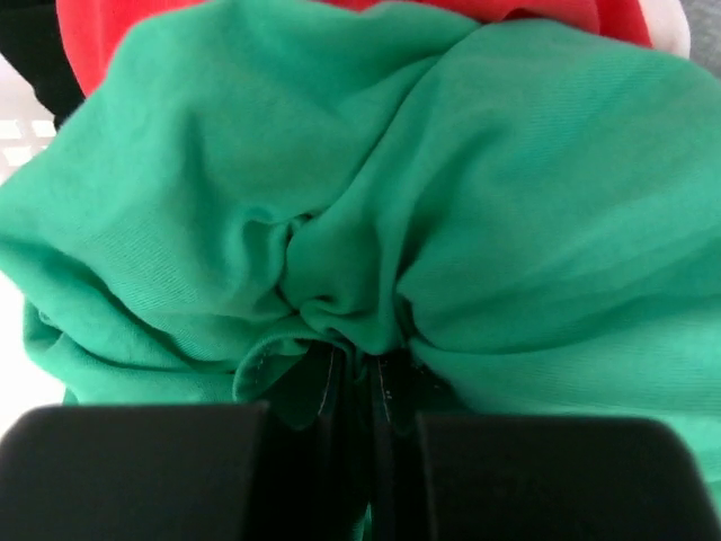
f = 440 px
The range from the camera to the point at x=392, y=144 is 4 inches.
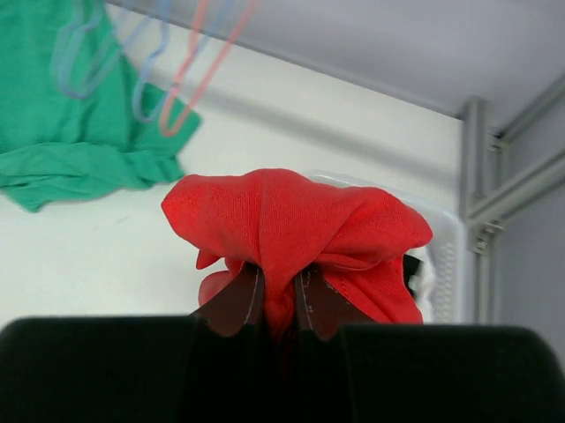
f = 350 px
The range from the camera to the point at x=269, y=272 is 4 inches.
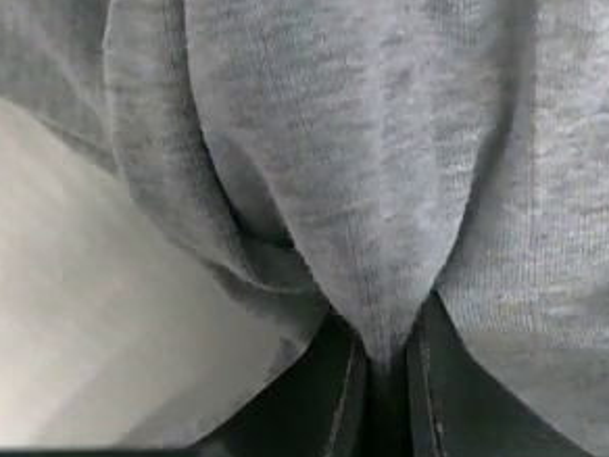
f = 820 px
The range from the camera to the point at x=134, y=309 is 6 inches.
